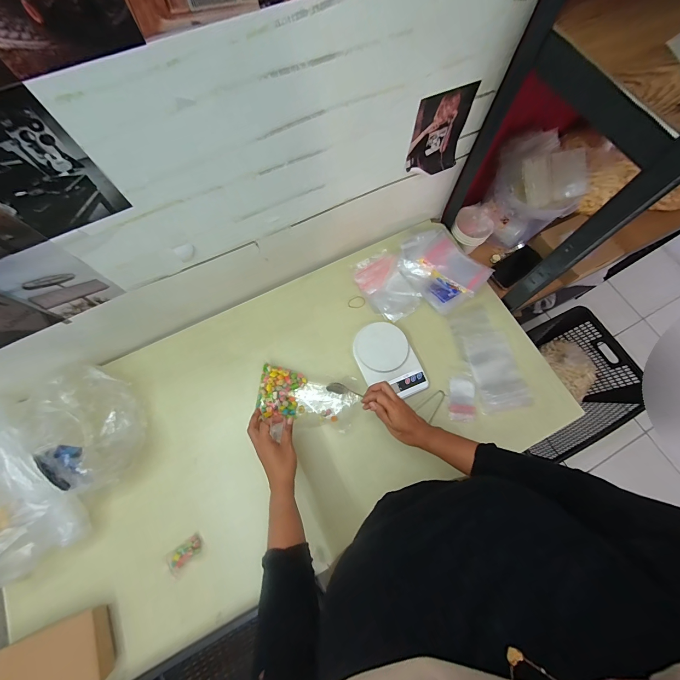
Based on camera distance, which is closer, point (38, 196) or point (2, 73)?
point (2, 73)

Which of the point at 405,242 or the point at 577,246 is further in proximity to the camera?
the point at 405,242

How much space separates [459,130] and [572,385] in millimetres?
1133

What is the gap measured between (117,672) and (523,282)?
1.068 m

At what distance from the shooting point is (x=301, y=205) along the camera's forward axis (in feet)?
1.931

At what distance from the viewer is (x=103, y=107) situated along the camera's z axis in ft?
1.061

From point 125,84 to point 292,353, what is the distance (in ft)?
1.739

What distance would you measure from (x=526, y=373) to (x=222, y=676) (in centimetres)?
103.2

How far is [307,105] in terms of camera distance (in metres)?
0.425

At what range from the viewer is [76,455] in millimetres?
561

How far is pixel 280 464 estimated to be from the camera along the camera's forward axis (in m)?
0.532

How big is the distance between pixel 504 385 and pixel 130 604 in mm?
873

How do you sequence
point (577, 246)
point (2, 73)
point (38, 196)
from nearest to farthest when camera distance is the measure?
point (2, 73) < point (38, 196) < point (577, 246)

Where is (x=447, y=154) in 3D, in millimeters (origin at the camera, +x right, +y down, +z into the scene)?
(220, -379, 626)

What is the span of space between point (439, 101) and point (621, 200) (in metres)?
0.320

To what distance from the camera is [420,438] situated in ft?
1.764

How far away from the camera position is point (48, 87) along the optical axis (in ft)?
0.963

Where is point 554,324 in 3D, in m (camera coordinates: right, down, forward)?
(0.946, -0.066, 1.350)

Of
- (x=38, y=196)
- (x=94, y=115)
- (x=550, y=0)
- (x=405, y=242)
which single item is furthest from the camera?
(x=405, y=242)

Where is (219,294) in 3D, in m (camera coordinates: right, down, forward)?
(-0.299, -0.114, 0.761)

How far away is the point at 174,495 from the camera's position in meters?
0.641

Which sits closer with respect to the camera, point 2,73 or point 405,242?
point 2,73

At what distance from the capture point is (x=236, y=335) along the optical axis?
2.434 feet
